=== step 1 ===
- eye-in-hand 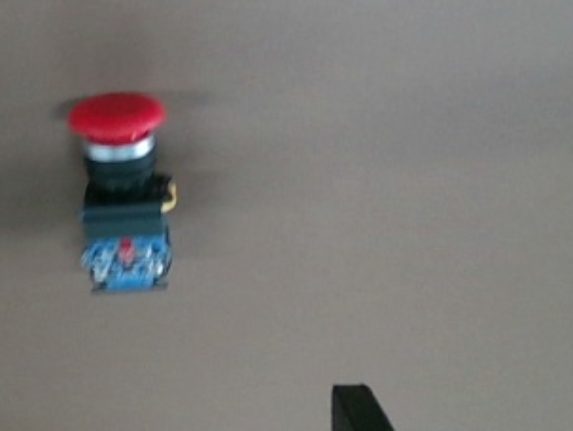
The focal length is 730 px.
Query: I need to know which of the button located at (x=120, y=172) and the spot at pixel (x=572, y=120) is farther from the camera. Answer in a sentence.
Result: Between the button located at (x=120, y=172) and the spot at pixel (x=572, y=120), the object deeper in the scene is the spot at pixel (x=572, y=120).
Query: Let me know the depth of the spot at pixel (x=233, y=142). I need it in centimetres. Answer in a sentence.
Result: The spot at pixel (x=233, y=142) lies at roughly 32.1 cm from the camera.
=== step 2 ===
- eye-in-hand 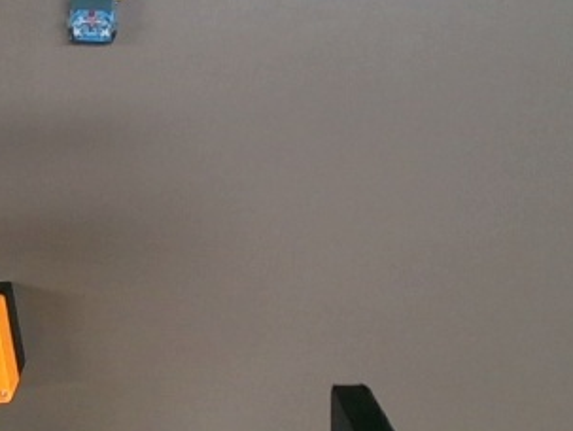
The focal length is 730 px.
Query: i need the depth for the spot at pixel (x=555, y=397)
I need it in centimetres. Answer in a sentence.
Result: The depth of the spot at pixel (x=555, y=397) is 71.2 cm.
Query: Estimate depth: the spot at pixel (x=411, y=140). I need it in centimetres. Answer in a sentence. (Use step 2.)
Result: Seen from the camera, the spot at pixel (x=411, y=140) lies at a depth of 62.7 cm.
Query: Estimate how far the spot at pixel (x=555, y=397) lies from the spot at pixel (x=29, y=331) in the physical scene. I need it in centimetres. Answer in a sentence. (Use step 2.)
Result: distance from the spot at pixel (x=29, y=331) to the spot at pixel (x=555, y=397) is roughly 46.7 cm
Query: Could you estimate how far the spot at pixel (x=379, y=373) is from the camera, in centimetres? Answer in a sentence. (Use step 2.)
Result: The spot at pixel (x=379, y=373) is at a depth of 68.0 cm.
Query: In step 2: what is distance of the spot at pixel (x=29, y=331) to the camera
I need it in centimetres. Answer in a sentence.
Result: Looking through the camera, the spot at pixel (x=29, y=331) is about 62.1 cm away.
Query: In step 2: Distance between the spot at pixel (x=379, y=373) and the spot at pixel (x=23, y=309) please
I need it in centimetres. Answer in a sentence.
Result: In the real scene, the spot at pixel (x=379, y=373) and the spot at pixel (x=23, y=309) are separated by 31.5 cm, point to point.
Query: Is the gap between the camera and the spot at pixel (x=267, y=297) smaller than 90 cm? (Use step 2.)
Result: yes
